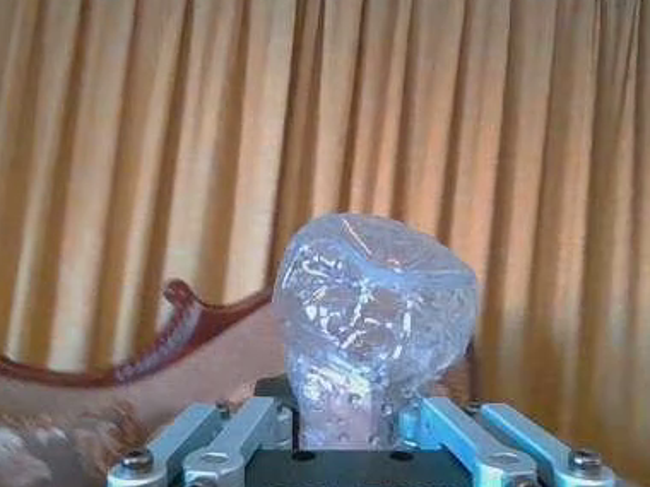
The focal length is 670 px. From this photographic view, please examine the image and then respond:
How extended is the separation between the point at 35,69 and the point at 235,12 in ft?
2.317

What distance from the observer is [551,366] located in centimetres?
241.8

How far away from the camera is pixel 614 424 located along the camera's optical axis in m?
2.438

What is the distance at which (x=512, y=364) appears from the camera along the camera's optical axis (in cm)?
240.5

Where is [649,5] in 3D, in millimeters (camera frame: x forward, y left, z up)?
(2558, -1231, 906)

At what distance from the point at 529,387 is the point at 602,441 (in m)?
0.319

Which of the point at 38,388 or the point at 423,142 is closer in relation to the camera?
the point at 38,388

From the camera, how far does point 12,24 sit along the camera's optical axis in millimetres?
2212

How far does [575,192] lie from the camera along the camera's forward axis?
246.6 centimetres

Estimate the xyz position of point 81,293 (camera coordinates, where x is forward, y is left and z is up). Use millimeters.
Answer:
(2190, 807, -164)

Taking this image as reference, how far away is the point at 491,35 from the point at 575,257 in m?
0.867

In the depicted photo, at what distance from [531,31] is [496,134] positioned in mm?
414

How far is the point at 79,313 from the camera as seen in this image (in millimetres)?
2184

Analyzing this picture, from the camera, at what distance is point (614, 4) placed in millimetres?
2540

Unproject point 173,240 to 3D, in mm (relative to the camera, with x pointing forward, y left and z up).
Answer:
(2244, 510, 13)

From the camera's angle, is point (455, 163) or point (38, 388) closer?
point (38, 388)

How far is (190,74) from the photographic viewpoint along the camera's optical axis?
7.490ft

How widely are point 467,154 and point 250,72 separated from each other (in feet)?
2.716

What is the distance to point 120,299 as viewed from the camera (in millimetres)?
2212

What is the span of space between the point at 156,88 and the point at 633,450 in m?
2.116

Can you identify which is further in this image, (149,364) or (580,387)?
(580,387)
